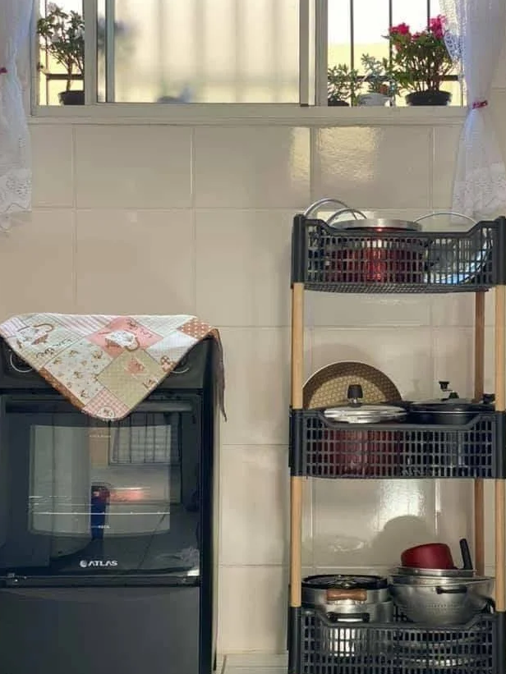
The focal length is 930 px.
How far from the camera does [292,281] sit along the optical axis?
2042 millimetres

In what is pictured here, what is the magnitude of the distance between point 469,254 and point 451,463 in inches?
18.4

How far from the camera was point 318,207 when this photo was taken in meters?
2.43

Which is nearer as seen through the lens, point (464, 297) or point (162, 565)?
point (162, 565)

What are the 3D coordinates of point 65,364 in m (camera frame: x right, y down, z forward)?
(-0.38, 0.06, 1.87)

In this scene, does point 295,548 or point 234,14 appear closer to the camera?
point 295,548

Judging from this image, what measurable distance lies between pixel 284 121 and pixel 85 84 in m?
0.56

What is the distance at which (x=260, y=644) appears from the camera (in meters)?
2.43

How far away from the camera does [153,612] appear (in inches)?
73.9

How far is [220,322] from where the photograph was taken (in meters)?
2.46

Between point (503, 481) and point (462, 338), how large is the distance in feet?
1.68

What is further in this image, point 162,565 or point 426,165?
point 426,165

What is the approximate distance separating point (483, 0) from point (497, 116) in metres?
0.30

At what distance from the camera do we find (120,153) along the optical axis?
248 centimetres

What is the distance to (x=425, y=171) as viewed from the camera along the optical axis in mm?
2462

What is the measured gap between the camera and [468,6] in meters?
2.37

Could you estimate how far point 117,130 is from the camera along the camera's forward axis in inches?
97.7

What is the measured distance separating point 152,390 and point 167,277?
2.17 ft

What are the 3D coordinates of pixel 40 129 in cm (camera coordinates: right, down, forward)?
(-57, -55, 248)

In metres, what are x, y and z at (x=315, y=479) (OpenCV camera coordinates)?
(0.16, 0.38, 2.44)

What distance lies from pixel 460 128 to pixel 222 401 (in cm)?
96
